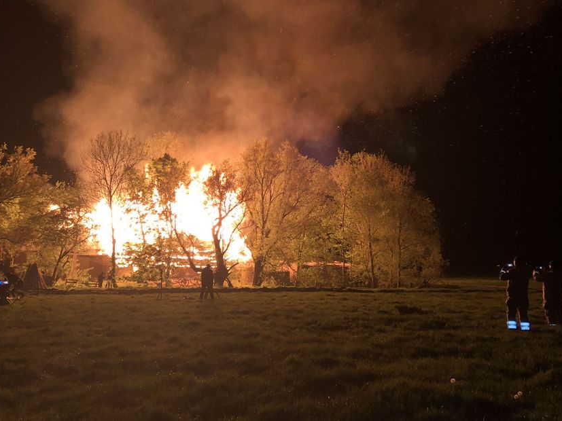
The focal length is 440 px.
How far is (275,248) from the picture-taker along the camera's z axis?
41437 millimetres

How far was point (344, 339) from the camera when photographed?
40.2ft

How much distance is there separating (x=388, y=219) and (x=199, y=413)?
119ft

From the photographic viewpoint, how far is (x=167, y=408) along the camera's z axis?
661cm

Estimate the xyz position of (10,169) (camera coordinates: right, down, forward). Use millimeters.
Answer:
(-22959, -3489, 36386)

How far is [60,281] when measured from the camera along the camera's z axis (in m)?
41.4

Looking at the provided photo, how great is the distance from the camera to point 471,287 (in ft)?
132

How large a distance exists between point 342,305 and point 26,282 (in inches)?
868

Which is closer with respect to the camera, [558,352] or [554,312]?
[558,352]

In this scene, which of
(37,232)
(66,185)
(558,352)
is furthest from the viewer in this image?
(66,185)

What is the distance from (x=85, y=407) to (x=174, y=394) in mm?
1367

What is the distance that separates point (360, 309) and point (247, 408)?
539 inches

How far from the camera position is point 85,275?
42756 mm

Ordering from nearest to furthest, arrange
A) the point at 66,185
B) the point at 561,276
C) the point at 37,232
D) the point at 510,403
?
the point at 510,403 → the point at 561,276 → the point at 37,232 → the point at 66,185

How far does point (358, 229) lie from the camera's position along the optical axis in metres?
43.2

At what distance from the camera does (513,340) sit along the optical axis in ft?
40.4

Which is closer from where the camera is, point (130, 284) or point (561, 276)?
point (561, 276)

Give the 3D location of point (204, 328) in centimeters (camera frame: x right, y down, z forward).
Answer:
(-248, 382, 1397)

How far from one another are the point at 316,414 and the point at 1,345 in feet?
29.3

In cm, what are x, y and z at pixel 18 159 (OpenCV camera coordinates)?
(-2238, -437, 3649)

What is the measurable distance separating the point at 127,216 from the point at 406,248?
25.9m

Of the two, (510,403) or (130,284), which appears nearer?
(510,403)

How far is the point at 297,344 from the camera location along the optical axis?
11.5 metres
